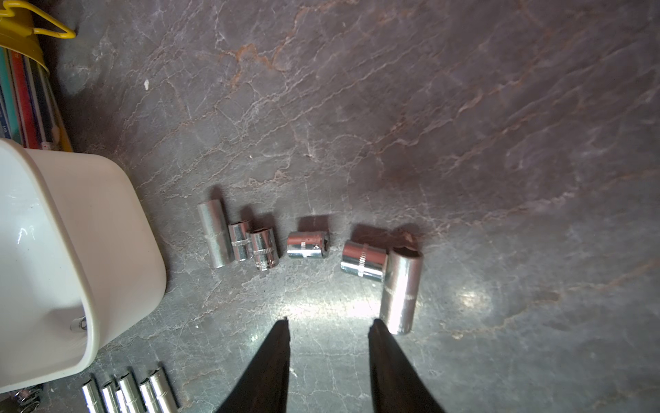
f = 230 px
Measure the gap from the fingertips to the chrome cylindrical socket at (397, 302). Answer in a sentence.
The straight-line distance between the gripper tips and the chrome cylindrical socket at (397, 302) is 58mm.

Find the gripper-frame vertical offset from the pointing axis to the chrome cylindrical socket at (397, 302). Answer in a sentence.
The gripper's vertical error to the chrome cylindrical socket at (397, 302), expressed in its own frame, is 20mm down.

